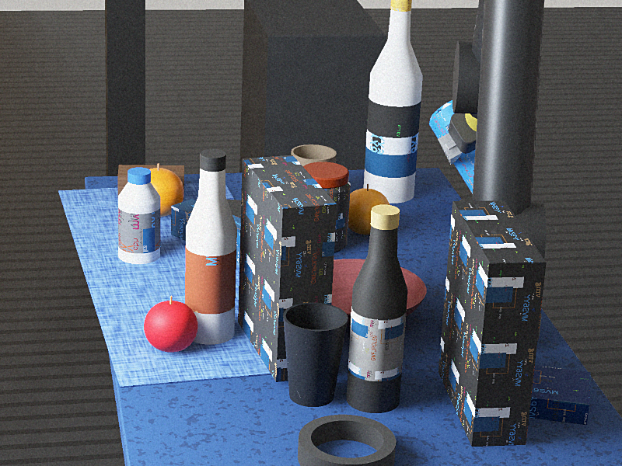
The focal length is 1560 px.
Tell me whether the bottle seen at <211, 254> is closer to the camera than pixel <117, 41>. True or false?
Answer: true
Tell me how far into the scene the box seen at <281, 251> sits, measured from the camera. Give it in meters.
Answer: roughly 1.7 m
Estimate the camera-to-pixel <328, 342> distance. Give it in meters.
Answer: roughly 1.7 m
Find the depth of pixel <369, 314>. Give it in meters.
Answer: roughly 1.7 m
